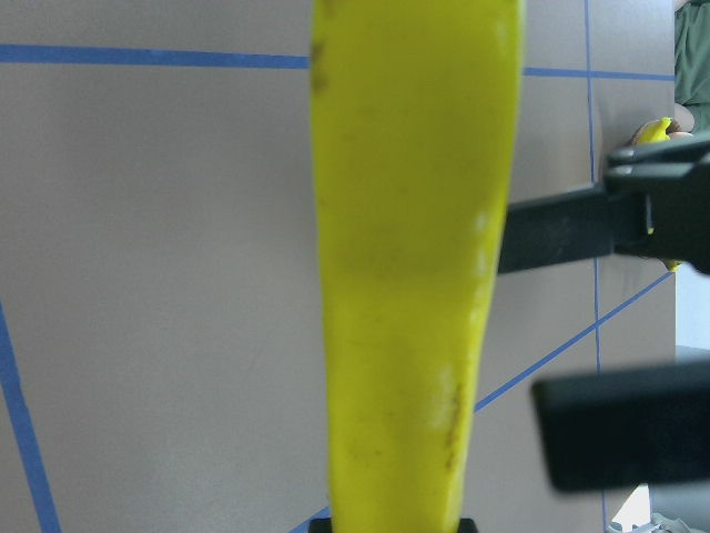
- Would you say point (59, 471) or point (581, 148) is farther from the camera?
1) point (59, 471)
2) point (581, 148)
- 2
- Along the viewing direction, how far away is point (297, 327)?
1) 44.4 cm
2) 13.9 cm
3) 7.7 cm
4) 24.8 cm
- 1
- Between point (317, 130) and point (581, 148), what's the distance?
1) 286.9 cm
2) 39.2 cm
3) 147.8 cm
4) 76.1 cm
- 4
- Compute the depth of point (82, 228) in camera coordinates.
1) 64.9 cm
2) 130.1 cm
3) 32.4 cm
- 3
